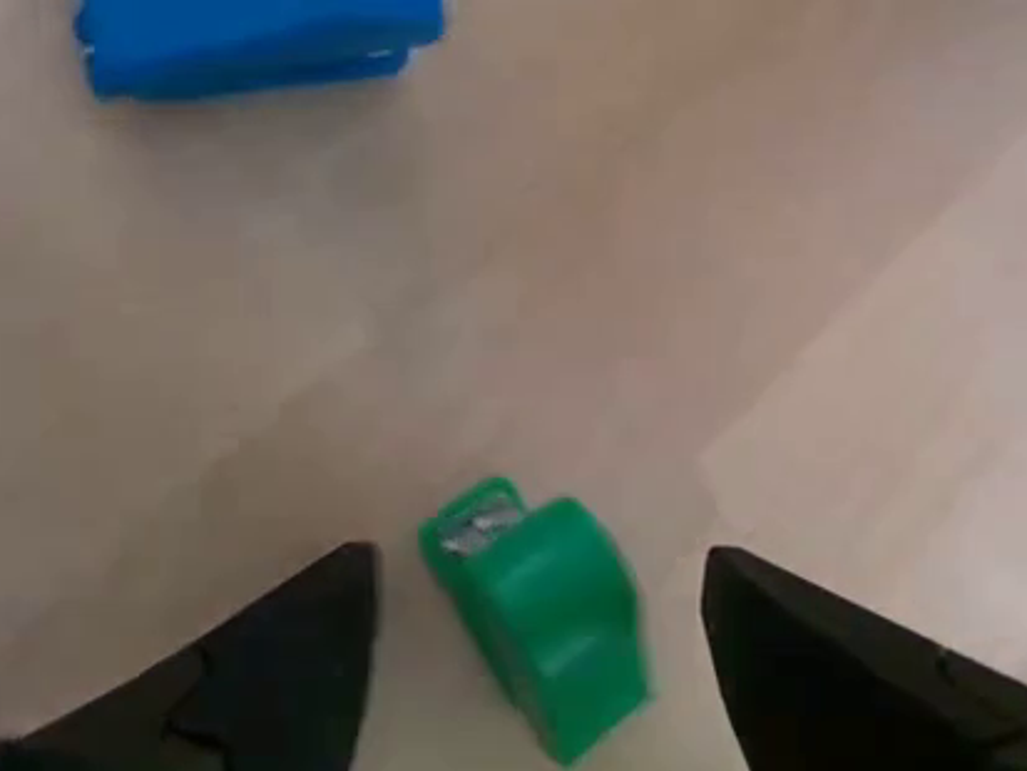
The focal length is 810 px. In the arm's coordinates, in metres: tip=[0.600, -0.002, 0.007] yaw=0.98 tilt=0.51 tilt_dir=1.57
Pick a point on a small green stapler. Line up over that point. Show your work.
Small green stapler: pixel (535, 620)
Where the gripper would land: (553, 587)
Offset right in the image ~ -0.009 m
Offset up in the image ~ -0.001 m
Image right, in the arm's axes = (cos(yaw), sin(yaw)) = (cos(0.98), sin(0.98)) = (0.557, 0.830)
Image up, in the arm's axes = (-sin(yaw), cos(yaw)) = (-0.830, 0.557)
Move = offset right * image right + offset up * image up = -0.009 * (0.557, 0.830) + (-0.001) * (-0.830, 0.557) = (-0.004, -0.008) m
Goal = tip + move = (0.600, -0.002) + (-0.004, -0.008) = (0.596, -0.010) m
Length of the move = sqrt((-0.004)**2 + (-0.008)**2) = 0.009 m
Already lined up (within 0.02 m)? 0.009 < 0.02, so yes
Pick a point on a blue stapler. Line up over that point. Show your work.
Blue stapler: pixel (259, 41)
Where the gripper would land: (553, 587)
Offset right in the image ~ -0.040 m
Offset up in the image ~ 0.061 m
Image right, in the arm's axes = (cos(yaw), sin(yaw)) = (cos(0.98), sin(0.98)) = (0.557, 0.830)
Image up, in the arm's axes = (-sin(yaw), cos(yaw)) = (-0.830, 0.557)
Move = offset right * image right + offset up * image up = -0.040 * (0.557, 0.830) + 0.061 * (-0.830, 0.557) = (-0.073, 0.001) m
Goal = tip + move = (0.600, -0.002) + (-0.073, 0.001) = (0.527, -0.001) m
Length of the move = sqrt((-0.073)**2 + 0.001**2) = 0.073 m
Already lined up (within 0.02 m)? 0.073 >= 0.02, so no
